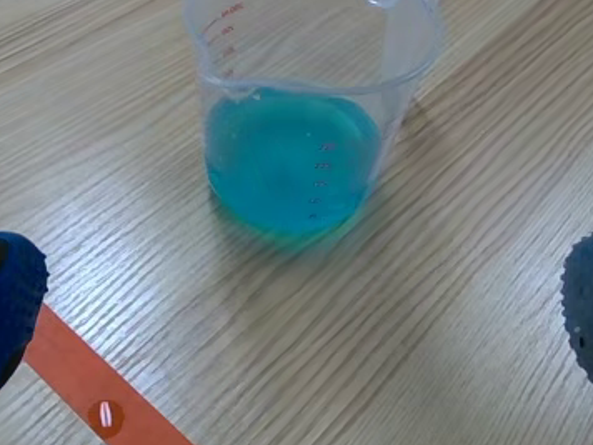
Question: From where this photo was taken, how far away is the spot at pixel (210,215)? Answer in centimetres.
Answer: 28.3 cm

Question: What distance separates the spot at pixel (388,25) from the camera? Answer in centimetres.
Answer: 27.3 cm

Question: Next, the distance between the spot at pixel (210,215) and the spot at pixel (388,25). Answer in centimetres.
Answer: 10.9 cm

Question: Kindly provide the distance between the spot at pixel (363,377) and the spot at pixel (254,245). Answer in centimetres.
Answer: 7.2 cm

